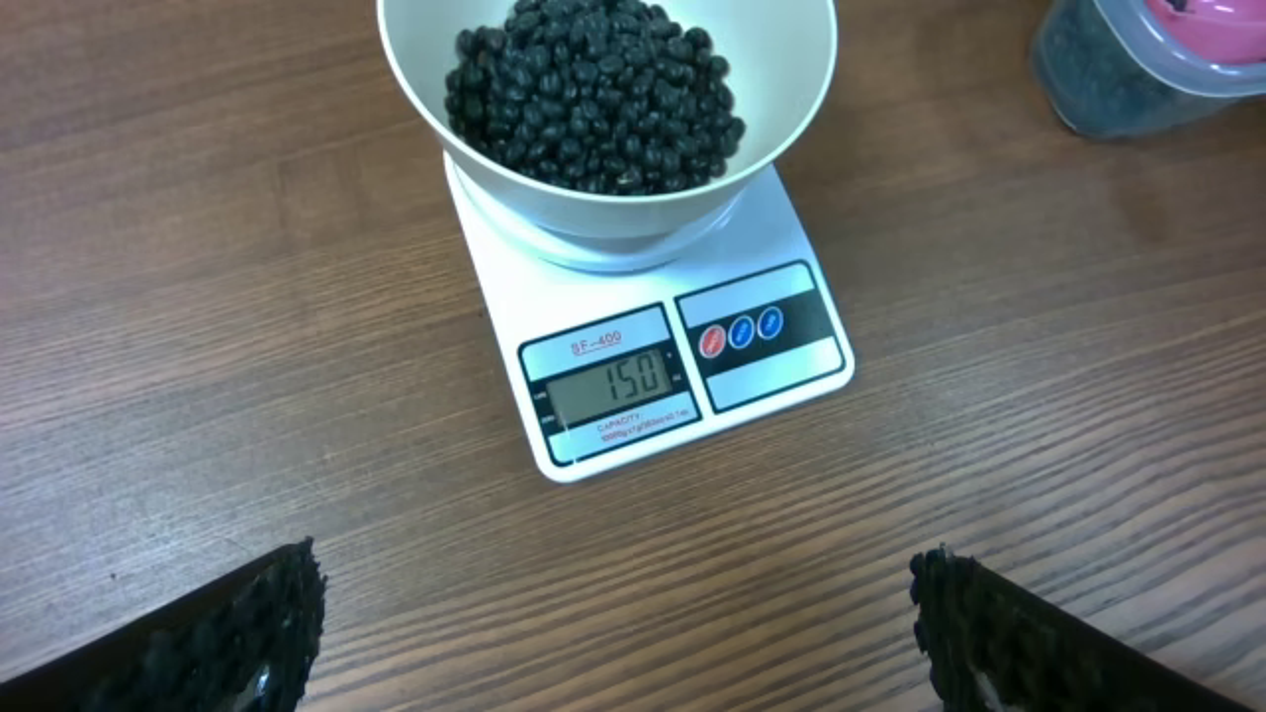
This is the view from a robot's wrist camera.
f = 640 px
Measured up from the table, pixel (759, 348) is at 1.9 cm.
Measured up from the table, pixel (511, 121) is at 6.0 cm.
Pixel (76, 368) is 0.0 cm above the table.
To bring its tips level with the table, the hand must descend 18.8 cm.
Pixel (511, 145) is 5.8 cm above the table.
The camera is 28.9 cm above the table.
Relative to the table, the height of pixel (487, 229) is 2.4 cm.
